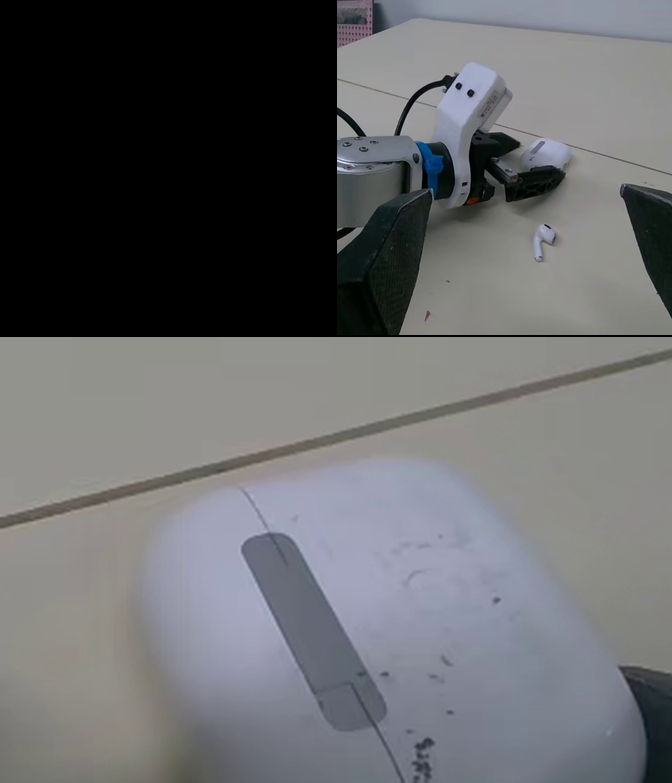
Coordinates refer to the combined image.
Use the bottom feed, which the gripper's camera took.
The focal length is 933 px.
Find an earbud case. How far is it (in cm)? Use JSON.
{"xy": [382, 683], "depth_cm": 8.5}
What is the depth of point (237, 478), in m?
0.127
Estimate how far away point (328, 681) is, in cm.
8.6
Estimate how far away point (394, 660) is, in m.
0.087
